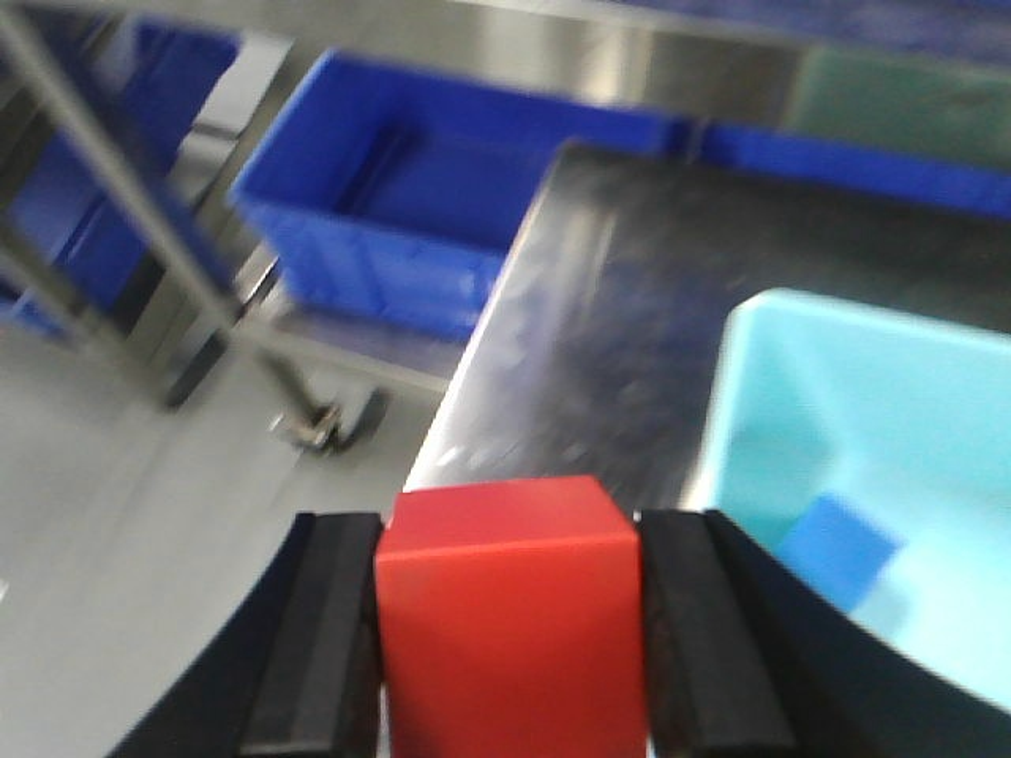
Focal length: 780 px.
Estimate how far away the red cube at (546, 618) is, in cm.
9.8
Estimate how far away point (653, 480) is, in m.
0.38
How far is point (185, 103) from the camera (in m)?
1.18
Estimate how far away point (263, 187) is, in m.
0.87
